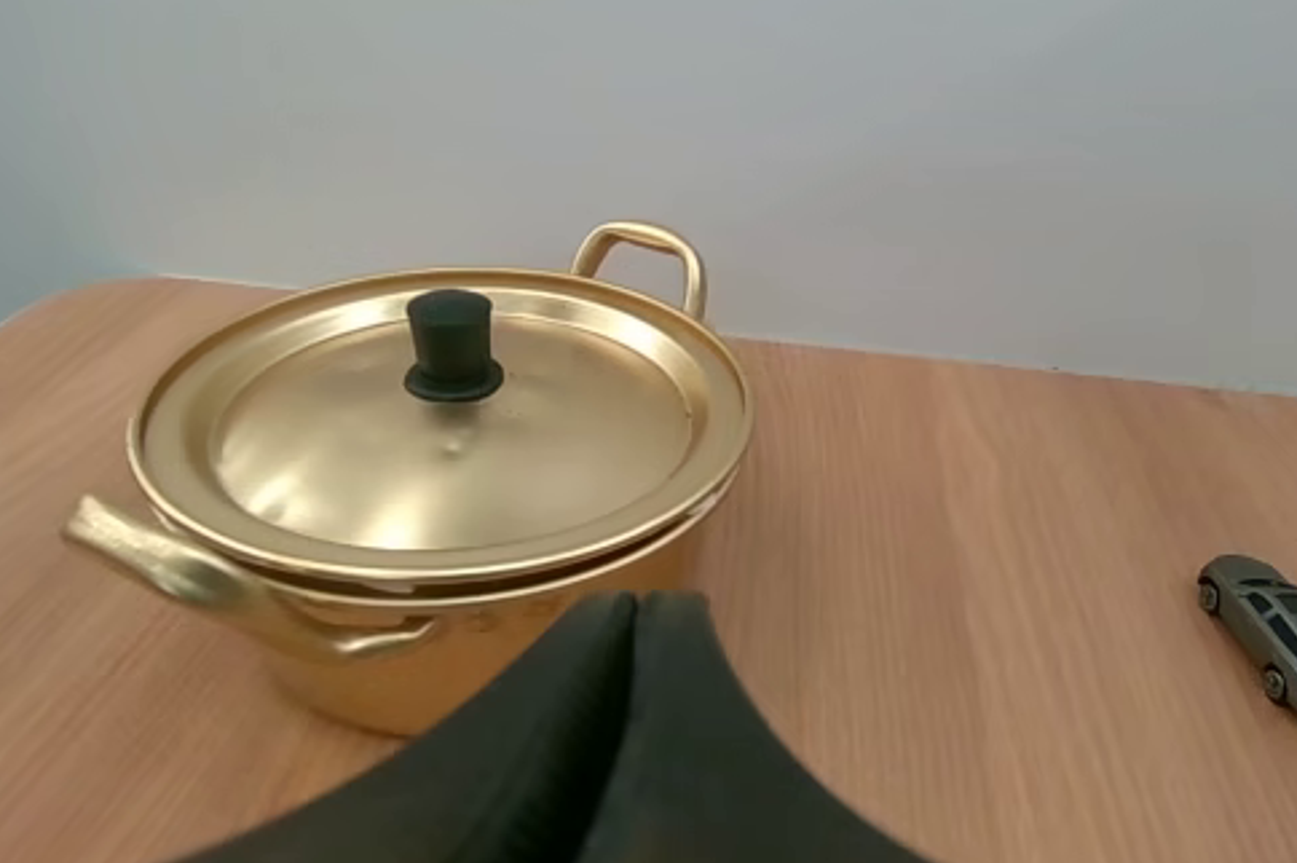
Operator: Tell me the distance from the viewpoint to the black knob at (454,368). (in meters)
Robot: Approximately 0.282 m.
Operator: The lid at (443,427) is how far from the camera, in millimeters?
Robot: Approximately 274 mm.
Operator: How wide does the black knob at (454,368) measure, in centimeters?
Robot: Approximately 2.0 cm.
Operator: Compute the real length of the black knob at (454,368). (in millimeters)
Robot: Approximately 30 mm.
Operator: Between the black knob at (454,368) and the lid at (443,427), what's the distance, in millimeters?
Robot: Approximately 18 mm.
